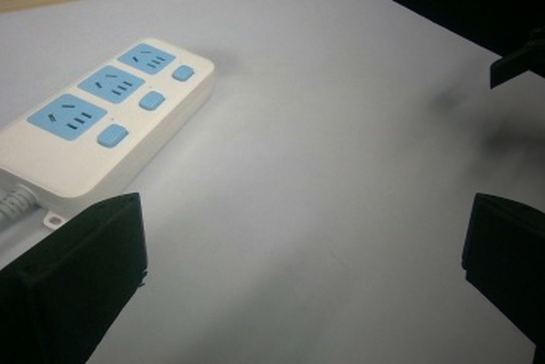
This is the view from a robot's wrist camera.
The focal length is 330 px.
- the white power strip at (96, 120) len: 16.5 centimeters.
